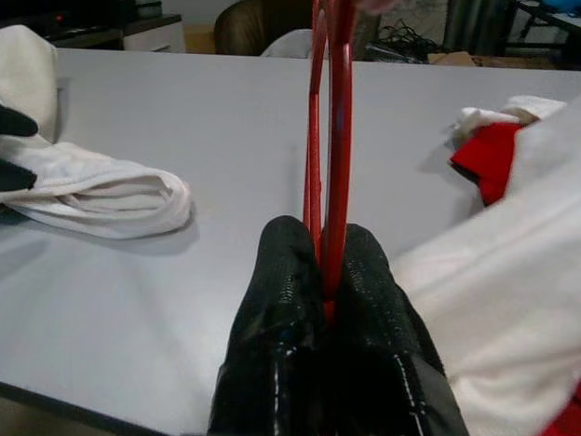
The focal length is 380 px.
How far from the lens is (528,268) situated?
0.14m

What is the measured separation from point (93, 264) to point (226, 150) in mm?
177

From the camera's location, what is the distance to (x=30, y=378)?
0.569 feet

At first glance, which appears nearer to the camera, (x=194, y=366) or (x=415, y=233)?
(x=194, y=366)

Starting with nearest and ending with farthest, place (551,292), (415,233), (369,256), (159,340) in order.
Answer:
(369,256) < (551,292) < (159,340) < (415,233)

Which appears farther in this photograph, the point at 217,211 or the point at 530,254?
the point at 217,211

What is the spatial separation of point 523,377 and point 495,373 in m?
0.01

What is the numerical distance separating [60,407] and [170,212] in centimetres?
12.9

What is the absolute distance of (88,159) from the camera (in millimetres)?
301

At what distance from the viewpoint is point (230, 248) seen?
0.25 meters

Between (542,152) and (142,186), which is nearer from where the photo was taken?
(542,152)

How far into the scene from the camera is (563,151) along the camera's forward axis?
189 mm

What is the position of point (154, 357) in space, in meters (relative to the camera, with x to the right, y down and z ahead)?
(-0.067, 0.068, 0.182)

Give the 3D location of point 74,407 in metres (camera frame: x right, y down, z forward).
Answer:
(-0.096, 0.084, 0.165)

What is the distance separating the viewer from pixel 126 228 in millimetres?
261

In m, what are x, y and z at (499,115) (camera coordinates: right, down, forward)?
(0.187, -0.091, 0.336)

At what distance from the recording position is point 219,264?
0.771 feet

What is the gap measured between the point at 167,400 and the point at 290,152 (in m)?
0.25

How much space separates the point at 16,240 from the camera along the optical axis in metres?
0.25

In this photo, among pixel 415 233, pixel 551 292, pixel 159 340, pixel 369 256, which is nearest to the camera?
pixel 369 256

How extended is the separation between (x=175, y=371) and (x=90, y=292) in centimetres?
7.9

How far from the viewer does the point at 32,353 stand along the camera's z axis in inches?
7.23

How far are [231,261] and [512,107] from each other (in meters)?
0.29
